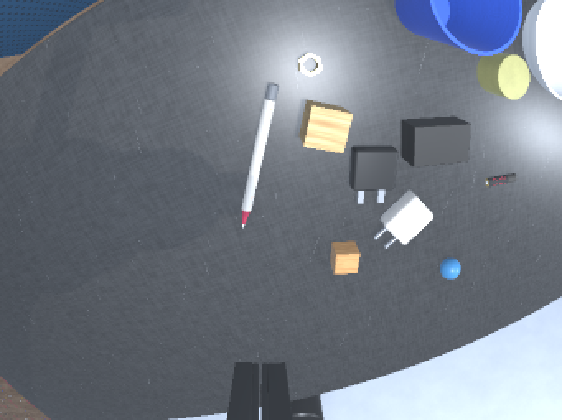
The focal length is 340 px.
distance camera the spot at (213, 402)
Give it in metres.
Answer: Close to 0.507m.
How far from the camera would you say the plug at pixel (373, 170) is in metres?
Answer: Around 0.312m.
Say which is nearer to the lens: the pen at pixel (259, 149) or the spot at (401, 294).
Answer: Closer: the pen at pixel (259, 149)
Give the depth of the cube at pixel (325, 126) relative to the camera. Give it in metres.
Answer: It's roughly 0.272m from the lens.
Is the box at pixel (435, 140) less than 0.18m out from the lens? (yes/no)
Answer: no
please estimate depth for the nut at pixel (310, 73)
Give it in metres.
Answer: Maybe 0.275m.
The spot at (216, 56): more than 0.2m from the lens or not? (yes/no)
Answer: yes
